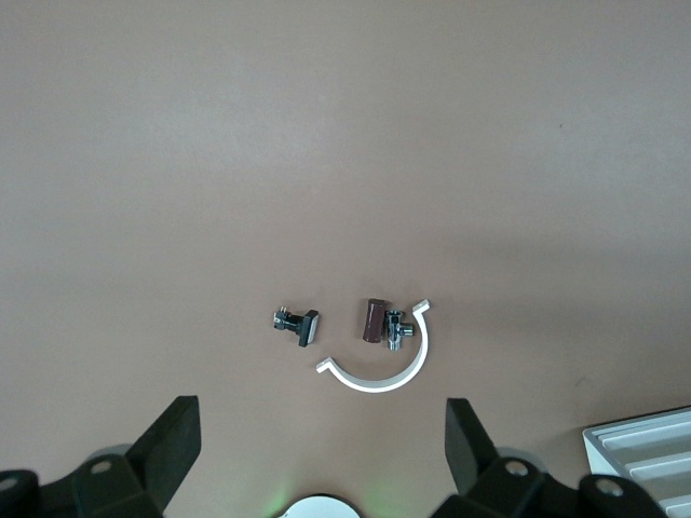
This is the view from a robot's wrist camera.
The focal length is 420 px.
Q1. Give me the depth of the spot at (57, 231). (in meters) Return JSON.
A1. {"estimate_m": 0.643}

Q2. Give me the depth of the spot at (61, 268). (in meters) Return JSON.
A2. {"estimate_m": 0.655}

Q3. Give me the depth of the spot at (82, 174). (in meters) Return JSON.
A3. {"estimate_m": 0.623}

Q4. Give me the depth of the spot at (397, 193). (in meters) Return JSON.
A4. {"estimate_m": 0.601}

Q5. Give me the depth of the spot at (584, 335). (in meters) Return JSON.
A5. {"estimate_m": 0.627}

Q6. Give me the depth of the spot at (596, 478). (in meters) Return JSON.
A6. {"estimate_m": 0.101}

